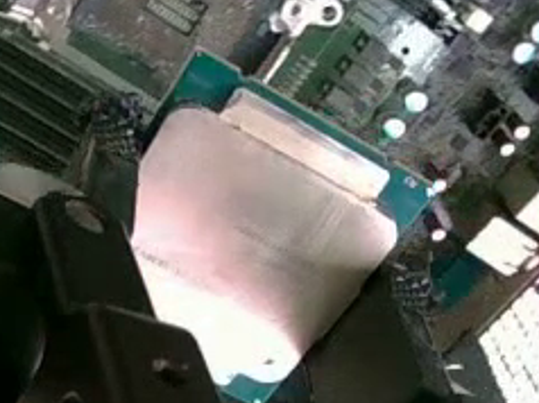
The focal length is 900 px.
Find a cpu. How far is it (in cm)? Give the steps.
Location: (259, 234)
Endpoints: (146, 151), (344, 310)
Span in pixels = sqrt((344 - 146)^2 + (310 - 151)^2) = 254 px
Physical span: about 4.3 cm
Distance = focal length * physical span / span in pixels = 900 * 4.3 / 254 = 15.2 cm
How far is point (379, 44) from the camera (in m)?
0.320
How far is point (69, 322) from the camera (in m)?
0.092
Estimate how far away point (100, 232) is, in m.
0.110
